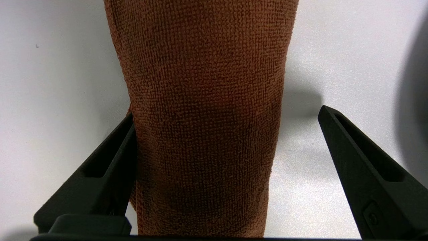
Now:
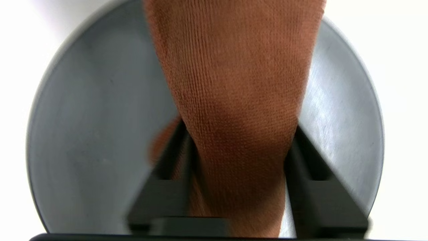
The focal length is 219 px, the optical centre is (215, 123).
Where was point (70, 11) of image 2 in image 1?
out of view
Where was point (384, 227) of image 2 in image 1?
out of view
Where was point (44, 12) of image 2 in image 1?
out of view
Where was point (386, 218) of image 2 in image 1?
out of view
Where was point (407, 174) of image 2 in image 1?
out of view
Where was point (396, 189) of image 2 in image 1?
out of view
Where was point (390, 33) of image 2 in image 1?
out of view
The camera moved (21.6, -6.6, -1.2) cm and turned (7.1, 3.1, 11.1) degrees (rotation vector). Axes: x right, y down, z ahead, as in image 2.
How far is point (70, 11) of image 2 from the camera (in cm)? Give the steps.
Same point in image 1: out of view, so can't triangulate
Depth by eye: about 15.3 cm
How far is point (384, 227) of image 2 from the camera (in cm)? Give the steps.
Same point in image 1: out of view, so can't triangulate
Depth by eye: about 20.2 cm
